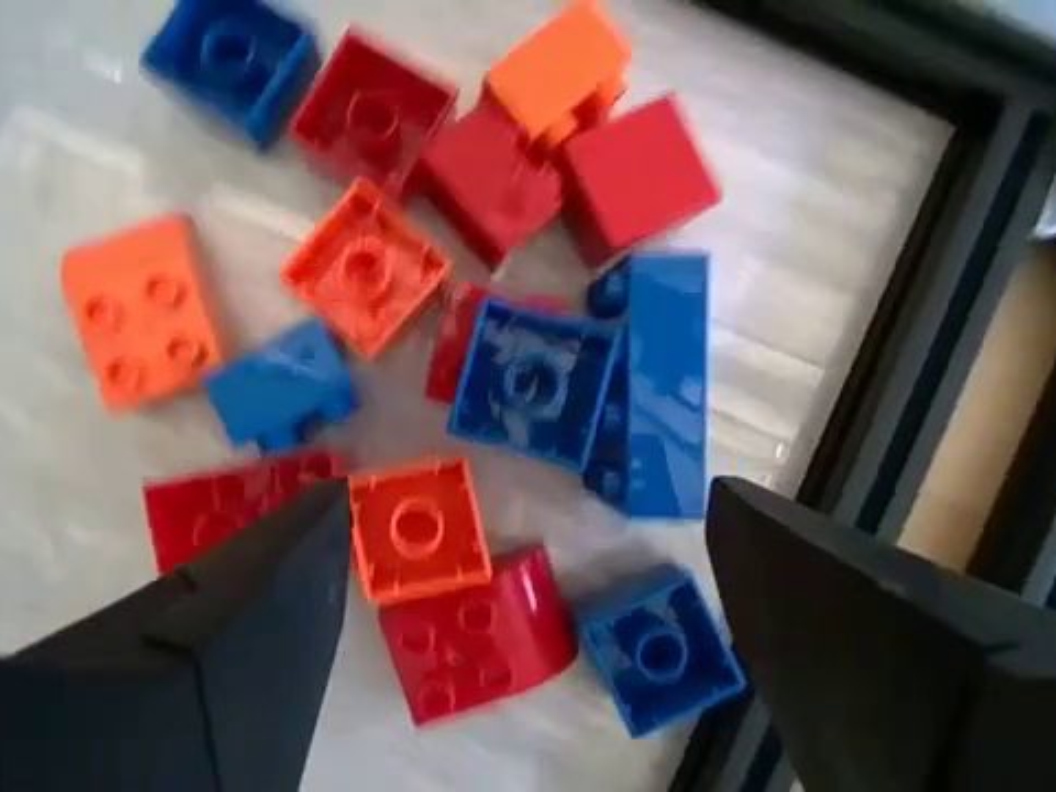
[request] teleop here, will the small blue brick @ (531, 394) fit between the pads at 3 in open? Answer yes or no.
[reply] yes
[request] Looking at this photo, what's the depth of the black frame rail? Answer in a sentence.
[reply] That's 7.4 in.
